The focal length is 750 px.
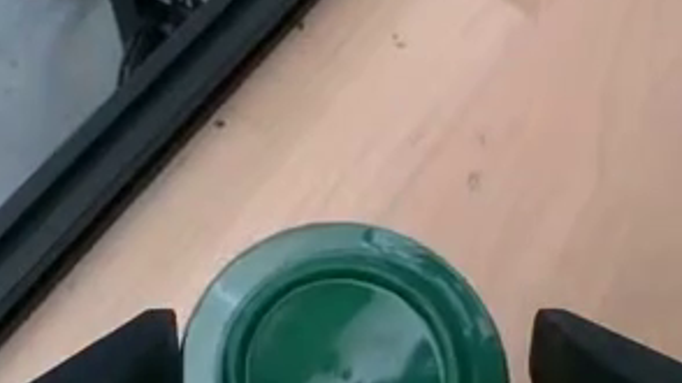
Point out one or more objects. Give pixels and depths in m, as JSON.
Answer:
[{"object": "green-lidded jar", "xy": [339, 377], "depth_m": 0.096}]

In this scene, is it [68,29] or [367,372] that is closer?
[367,372]

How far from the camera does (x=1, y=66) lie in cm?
118.3

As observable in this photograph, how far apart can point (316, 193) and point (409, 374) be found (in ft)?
0.44

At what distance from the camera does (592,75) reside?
0.26 metres

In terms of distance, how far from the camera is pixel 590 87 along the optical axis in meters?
0.26

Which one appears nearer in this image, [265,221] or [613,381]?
[613,381]

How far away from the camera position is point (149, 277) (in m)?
0.21

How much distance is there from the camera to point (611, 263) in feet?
0.75

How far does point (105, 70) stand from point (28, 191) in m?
1.05

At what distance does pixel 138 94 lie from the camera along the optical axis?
0.22 meters

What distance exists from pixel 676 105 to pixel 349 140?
109 millimetres

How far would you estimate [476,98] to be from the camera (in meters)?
0.25

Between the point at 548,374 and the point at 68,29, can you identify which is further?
the point at 68,29

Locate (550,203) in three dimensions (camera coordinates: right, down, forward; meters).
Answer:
(0.063, 0.004, 0.234)

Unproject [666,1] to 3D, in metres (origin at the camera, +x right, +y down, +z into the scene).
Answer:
(0.114, -0.066, 0.275)

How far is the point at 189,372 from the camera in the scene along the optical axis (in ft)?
0.31

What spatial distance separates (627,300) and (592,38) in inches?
3.68
